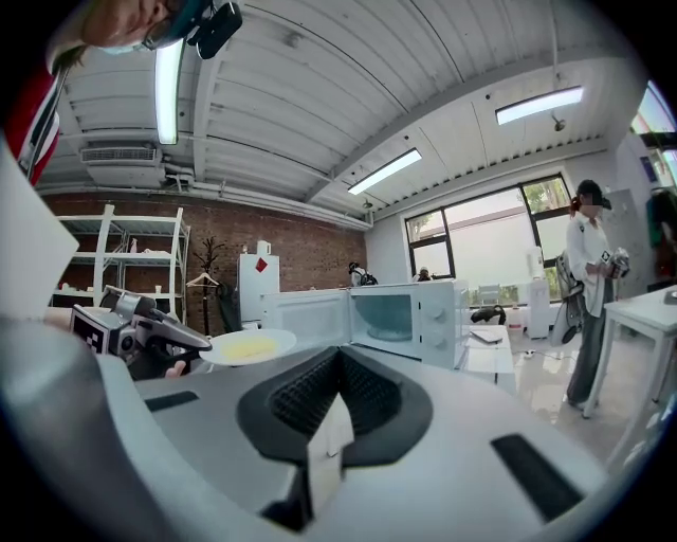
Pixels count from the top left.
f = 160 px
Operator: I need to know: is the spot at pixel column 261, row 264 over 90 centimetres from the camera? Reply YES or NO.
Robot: YES
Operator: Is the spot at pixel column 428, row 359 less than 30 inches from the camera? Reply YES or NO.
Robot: YES
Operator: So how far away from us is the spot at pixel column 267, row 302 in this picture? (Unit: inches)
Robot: 18.8 inches
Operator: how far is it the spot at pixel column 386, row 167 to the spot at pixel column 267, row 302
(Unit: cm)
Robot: 203.3 centimetres
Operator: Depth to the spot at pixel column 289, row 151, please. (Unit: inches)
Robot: 70.8 inches
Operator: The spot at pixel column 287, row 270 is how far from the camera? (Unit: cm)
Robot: 272.1 centimetres
